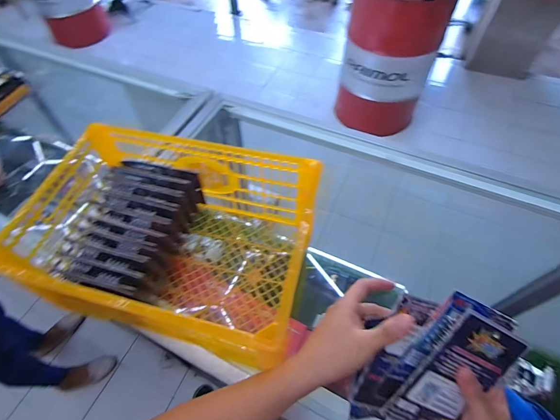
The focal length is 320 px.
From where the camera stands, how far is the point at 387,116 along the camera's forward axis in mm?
2021

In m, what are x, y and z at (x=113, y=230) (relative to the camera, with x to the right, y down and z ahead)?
(-0.278, 0.034, 0.522)

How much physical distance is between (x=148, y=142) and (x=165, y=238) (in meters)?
0.174

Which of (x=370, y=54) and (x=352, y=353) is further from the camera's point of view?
(x=370, y=54)

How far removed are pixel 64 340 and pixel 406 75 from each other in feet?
7.082

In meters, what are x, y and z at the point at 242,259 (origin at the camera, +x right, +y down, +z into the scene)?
(-0.071, 0.091, 0.595)

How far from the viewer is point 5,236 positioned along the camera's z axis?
430 millimetres

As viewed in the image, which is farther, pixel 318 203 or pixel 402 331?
pixel 318 203

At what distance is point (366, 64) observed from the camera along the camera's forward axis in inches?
69.87

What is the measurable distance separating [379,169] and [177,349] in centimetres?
134.9

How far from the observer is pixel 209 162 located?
548 mm

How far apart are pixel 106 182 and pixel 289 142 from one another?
138.0 centimetres

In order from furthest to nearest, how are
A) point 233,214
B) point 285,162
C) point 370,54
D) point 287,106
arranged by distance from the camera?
point 287,106, point 370,54, point 233,214, point 285,162

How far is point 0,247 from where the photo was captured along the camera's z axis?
0.424m

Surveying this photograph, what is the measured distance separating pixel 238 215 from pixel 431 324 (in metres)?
0.385

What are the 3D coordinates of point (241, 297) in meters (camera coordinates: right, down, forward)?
(-0.068, 0.150, 0.559)

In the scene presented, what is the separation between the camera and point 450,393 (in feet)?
1.308

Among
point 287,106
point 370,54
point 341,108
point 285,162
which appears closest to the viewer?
point 285,162

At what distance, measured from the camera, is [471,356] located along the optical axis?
38.3 centimetres

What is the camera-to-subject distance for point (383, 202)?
5.823ft

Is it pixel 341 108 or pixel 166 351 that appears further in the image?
pixel 341 108

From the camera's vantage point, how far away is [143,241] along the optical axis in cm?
51.6

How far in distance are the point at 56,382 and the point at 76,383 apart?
0.249ft
